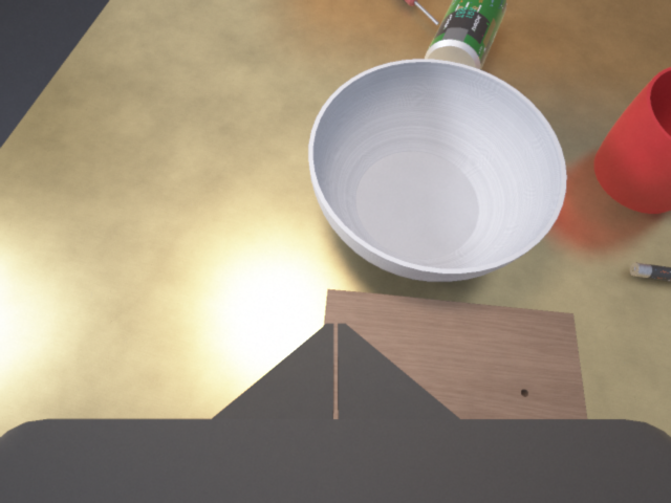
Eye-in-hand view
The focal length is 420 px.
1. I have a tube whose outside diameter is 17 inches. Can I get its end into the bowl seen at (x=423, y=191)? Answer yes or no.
No.
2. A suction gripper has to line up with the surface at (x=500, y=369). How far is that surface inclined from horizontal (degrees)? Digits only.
0
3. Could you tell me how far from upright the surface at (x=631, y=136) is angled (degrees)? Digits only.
3
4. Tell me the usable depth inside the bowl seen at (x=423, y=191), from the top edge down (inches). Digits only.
3
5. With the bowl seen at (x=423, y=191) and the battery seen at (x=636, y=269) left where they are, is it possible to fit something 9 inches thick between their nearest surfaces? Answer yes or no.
No.
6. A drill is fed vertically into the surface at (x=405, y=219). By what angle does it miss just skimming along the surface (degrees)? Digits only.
90
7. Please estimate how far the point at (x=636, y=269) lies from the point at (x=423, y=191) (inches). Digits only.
9
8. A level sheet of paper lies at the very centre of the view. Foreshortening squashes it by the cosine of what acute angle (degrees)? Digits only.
24
